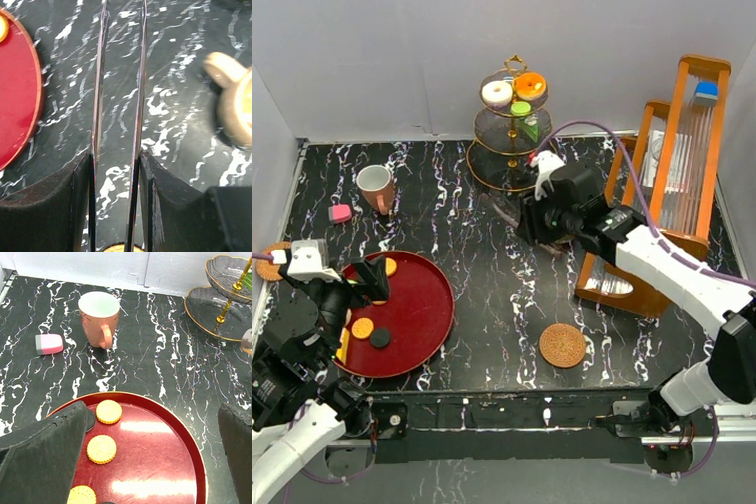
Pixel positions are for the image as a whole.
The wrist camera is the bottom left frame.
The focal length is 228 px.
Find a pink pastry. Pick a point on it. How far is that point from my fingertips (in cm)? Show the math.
Where the fingertips would meet: at (151, 407), depth ≈ 14.9 cm
Pink pastry: at (48, 344), depth ≈ 47.5 cm
Ahead = object depth − fingertip depth = 47.5 − 14.9 = 32.6 cm
Right of the fingertips ≈ -22.2 cm
Down from the fingertips ≈ -9.4 cm
Straight-line distance = √(ahead² + right² + down²) = √(32.6² + (-22.2)² + (-9.4)²) = 40.5 cm
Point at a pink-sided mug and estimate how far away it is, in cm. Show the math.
Location: (98, 317)
Edge pixels: (92, 346), (101, 292)
Size in the image = √((101 − 92)² + (346 − 292)²) = 55 px
Physical size ≈ 11.5 cm
Depth = focal length × physical size ÷ size in the image = 228 × 11.5 ÷ 55 = 47.7 cm
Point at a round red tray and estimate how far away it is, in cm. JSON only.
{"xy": [183, 430], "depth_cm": 42.1}
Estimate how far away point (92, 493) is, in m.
0.34
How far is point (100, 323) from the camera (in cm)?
44.5
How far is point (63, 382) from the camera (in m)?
0.45
